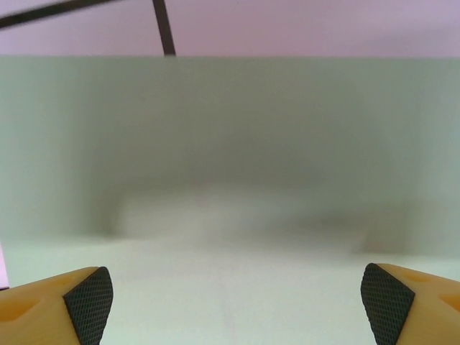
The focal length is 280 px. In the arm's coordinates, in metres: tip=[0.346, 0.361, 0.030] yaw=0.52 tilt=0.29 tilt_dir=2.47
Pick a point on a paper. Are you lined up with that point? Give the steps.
Paper: pixel (230, 144)
Where the gripper would land: (240, 255)
Error right in the picture ≈ -0.003 m
Error up in the picture ≈ 0.043 m
Picture right, in the arm's axes = (cos(yaw), sin(yaw)) = (cos(0.52), sin(0.52)) = (0.868, 0.497)
Picture up, in the arm's axes = (-sin(yaw), cos(yaw)) = (-0.497, 0.868)
Move = error right × picture right + error up × picture up = -0.003 × (0.868, 0.497) + 0.043 × (-0.497, 0.868) = (-0.024, 0.036) m
New position = tip + move = (0.346, 0.361) + (-0.024, 0.036) = (0.322, 0.397) m
Distance to move = √((-0.024)² + 0.036²) = 0.043 m
Lined up (within 0.02 m)? 0.043 ≥ 0.02, so no
